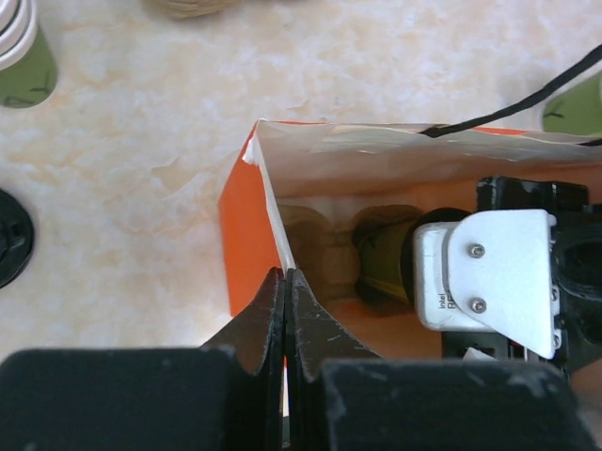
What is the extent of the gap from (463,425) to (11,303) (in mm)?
406

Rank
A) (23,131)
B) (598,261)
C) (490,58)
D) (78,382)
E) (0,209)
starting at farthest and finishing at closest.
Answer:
(490,58) > (23,131) > (0,209) > (598,261) > (78,382)

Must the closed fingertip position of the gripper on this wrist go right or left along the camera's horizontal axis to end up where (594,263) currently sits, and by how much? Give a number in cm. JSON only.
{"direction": "right", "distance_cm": 13.8}

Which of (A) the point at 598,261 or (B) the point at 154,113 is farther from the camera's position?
(B) the point at 154,113

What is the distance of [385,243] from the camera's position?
1.115 ft

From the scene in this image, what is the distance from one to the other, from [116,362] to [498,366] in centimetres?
3.1

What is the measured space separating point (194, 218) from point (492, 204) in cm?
27.2

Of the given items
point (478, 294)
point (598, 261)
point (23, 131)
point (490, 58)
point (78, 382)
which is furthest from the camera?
point (490, 58)

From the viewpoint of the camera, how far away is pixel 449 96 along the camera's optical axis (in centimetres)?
48.1

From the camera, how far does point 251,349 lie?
0.077m

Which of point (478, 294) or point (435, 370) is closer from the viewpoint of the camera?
point (435, 370)

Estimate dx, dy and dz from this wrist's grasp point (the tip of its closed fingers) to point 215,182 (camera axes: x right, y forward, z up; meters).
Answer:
(-0.078, 0.247, 0.061)

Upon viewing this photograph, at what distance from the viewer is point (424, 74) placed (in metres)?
0.475

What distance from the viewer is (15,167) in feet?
1.142

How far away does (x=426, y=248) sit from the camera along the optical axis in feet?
0.520

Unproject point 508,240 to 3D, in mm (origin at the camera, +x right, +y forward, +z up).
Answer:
(75, 149, -5)

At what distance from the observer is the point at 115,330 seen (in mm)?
357

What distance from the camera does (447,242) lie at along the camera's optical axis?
154mm

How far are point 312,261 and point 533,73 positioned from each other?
0.390 metres

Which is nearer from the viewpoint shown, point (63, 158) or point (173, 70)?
point (63, 158)

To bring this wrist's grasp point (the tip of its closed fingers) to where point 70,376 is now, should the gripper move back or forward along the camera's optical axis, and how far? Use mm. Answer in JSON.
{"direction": "back", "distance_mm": 118}

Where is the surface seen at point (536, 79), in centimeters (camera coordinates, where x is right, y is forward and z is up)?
(29.7, 52.0, 18.5)

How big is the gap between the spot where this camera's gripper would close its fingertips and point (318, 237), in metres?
0.229

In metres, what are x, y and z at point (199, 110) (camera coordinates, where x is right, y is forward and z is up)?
(-0.101, 0.398, 0.114)

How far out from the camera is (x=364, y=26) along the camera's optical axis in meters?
0.459

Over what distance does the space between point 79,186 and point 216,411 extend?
0.386m

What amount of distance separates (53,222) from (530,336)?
0.368 m
